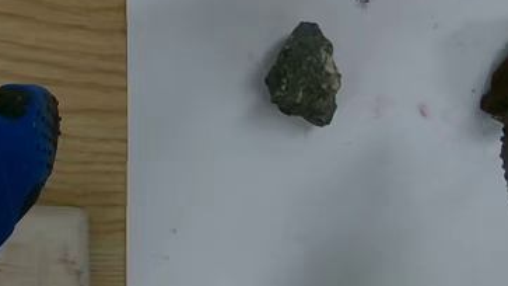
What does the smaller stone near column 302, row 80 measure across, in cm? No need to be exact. About 2 cm, judging by the image.
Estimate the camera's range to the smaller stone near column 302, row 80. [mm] About 146 mm.
